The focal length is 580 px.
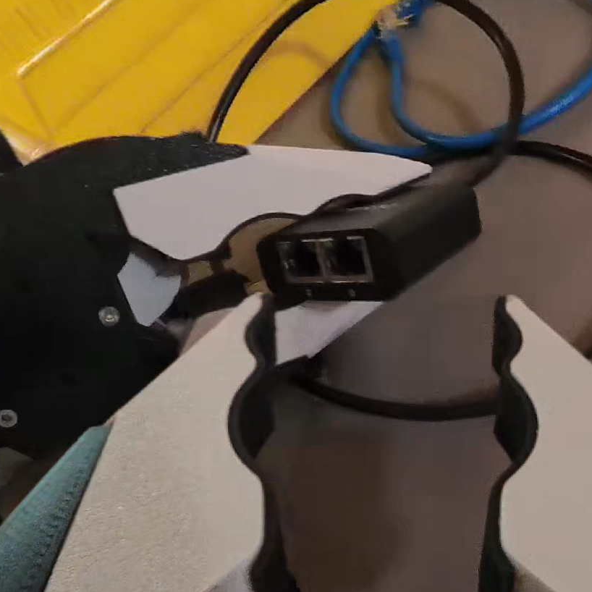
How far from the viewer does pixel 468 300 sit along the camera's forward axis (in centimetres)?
22.9

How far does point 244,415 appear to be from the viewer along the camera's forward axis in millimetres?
100

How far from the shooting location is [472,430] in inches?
7.70

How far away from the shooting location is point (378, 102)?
0.34 meters

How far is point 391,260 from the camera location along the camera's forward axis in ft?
0.52

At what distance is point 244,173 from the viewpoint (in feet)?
0.60

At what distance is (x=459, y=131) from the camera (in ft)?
0.96
